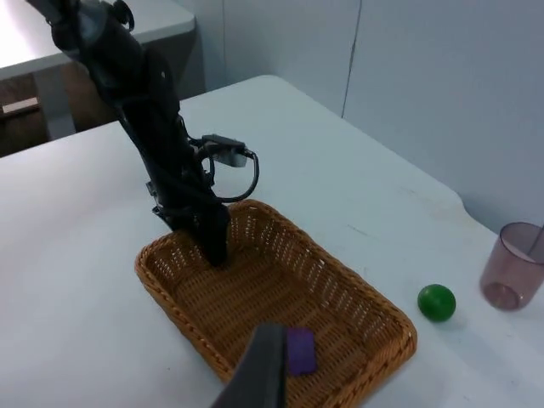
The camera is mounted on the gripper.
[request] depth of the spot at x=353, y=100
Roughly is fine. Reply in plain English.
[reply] Relative to the camera, the spot at x=353, y=100 sits at a depth of 95cm.
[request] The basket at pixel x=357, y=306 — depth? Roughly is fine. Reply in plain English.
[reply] The camera sees the basket at pixel x=357, y=306 at a depth of 60cm.
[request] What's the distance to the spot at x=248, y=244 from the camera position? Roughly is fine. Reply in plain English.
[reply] Looking through the camera, the spot at x=248, y=244 is about 71cm away.
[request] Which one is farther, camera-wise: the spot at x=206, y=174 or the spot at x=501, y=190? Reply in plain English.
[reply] As for the spot at x=206, y=174 and the spot at x=501, y=190, the farther away is the spot at x=501, y=190.
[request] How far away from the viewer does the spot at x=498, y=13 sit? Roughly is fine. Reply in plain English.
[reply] The camera's distance to the spot at x=498, y=13 comes out to 67cm.
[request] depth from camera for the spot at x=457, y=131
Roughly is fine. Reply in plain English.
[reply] From the viewpoint of this photo, the spot at x=457, y=131 is 79cm away.
